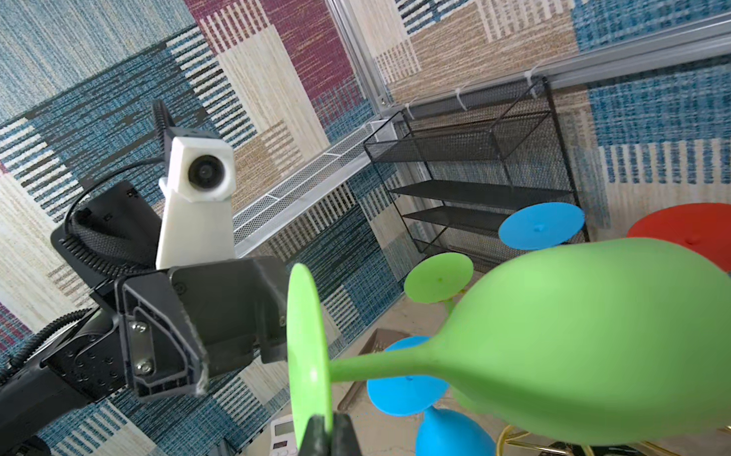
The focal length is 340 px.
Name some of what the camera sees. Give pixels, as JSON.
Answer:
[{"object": "light green wine glass", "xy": [606, 345]}]

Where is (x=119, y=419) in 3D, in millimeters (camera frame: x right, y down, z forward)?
(-502, 366, 616)

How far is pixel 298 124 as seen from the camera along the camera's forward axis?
29.76 inches

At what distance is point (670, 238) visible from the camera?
28.5cm

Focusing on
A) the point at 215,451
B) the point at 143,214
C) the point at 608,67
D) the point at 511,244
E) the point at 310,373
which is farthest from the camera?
the point at 215,451

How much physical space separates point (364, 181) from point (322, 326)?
0.784 meters

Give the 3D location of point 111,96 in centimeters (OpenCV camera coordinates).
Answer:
(-45.0, -21.8, 55.7)

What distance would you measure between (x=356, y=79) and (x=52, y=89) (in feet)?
1.935

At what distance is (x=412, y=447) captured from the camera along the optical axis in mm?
552

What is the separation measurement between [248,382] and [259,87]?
0.625 metres

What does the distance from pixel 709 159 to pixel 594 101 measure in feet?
0.480

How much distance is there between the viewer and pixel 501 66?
58.9cm

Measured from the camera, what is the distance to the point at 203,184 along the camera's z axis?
0.196 meters

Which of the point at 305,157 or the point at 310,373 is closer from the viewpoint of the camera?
the point at 310,373

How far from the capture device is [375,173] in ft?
2.896

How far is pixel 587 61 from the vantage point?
457mm

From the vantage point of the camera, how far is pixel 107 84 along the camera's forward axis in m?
0.553

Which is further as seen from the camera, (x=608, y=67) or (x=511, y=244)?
(x=608, y=67)
